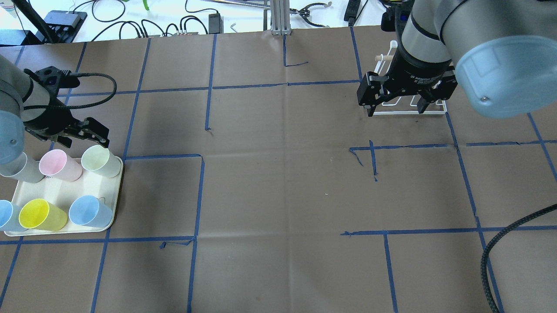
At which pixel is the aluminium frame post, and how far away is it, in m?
(280, 25), 1.032 m
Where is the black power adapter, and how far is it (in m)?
(215, 21), 1.217 m
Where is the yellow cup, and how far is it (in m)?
(38, 214), 0.807 m
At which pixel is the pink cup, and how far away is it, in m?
(55, 162), 0.863 m
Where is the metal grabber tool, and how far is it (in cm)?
(304, 12), 121.1 cm
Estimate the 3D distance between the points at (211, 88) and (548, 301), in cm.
104.8
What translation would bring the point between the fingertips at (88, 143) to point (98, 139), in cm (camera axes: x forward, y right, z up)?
-4.9, 5.4, 0.6
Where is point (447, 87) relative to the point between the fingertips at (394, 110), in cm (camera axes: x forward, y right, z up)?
-8.3, 5.3, 2.4
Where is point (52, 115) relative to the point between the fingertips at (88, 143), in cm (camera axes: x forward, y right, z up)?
-14.6, 2.6, 4.6
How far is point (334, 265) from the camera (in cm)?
74.9
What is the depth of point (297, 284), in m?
0.738
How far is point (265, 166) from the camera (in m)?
0.868
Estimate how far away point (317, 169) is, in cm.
85.8
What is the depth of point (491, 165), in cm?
83.2
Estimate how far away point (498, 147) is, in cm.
85.5
